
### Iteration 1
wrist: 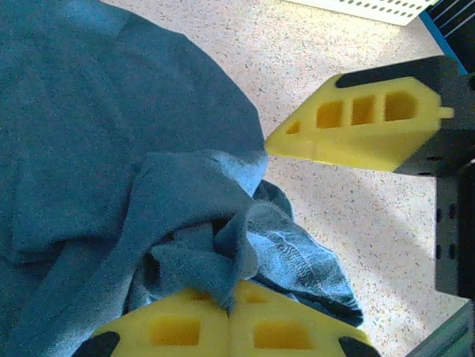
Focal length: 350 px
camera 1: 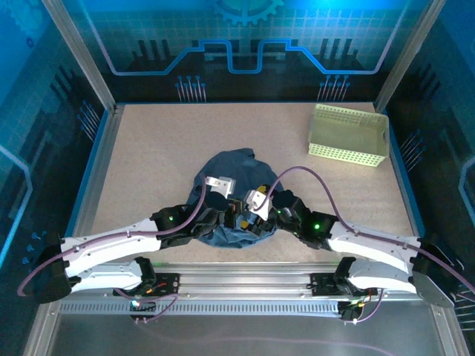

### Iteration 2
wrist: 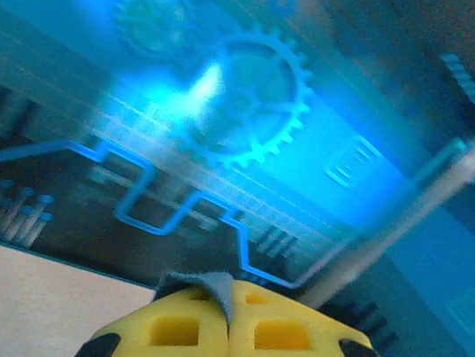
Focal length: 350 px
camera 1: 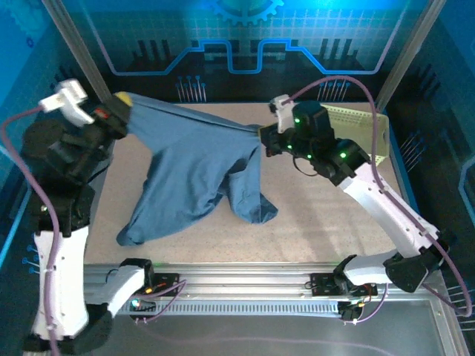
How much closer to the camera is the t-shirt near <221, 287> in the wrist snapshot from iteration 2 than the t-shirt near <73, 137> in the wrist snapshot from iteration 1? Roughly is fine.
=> 0.14 m
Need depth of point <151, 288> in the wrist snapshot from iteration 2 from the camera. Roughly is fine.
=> 0.85 m
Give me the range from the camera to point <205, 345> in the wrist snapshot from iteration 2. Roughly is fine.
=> 0.06 m
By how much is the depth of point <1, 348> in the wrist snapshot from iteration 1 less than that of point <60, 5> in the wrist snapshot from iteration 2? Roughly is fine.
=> 0.29 m
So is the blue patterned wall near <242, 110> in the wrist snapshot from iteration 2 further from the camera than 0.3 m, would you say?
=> yes
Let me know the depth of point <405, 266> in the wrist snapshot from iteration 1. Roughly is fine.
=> 0.36 m
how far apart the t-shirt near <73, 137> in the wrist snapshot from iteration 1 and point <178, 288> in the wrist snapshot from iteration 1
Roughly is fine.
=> 0.17 m
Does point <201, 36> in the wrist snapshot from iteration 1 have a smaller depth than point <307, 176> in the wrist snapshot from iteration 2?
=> yes
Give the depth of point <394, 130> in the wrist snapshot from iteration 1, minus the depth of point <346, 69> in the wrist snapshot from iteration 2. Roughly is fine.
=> -0.55 m
